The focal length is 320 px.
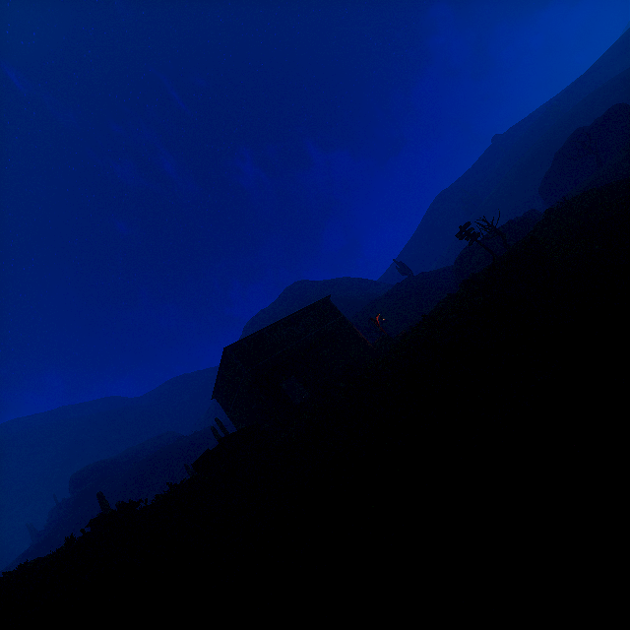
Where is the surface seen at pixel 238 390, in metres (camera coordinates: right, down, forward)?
(-5.42, 5.35, 22.38)

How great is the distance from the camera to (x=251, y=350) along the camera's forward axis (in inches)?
848

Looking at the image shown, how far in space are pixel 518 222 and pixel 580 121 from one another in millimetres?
36536

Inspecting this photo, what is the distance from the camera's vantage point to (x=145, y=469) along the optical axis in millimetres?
43219

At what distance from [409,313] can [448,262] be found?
41290 mm

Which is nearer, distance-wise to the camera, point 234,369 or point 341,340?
point 234,369

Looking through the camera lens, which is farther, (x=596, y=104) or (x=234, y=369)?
(x=596, y=104)

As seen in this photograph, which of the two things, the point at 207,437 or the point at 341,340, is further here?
the point at 207,437

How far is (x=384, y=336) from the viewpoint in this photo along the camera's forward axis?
26.9 metres

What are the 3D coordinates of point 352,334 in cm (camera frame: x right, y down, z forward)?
(309, 156, 2567)

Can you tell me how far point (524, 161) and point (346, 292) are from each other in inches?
1611

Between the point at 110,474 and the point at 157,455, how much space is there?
9780 mm

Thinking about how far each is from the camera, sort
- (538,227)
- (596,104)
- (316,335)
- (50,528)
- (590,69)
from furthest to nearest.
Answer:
(590,69) → (596,104) → (50,528) → (316,335) → (538,227)

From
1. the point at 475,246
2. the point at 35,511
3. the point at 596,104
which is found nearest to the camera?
the point at 475,246

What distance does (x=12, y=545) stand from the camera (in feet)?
188

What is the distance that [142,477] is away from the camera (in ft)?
138

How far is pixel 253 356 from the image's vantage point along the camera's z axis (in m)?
21.3

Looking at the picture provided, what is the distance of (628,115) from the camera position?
3331 centimetres

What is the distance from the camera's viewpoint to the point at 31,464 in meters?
77.8

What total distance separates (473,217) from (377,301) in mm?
40732

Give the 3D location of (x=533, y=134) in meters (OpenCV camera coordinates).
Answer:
(50.44, -41.79, 72.88)

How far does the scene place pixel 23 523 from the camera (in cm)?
6053

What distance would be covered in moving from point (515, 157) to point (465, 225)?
73.1 metres
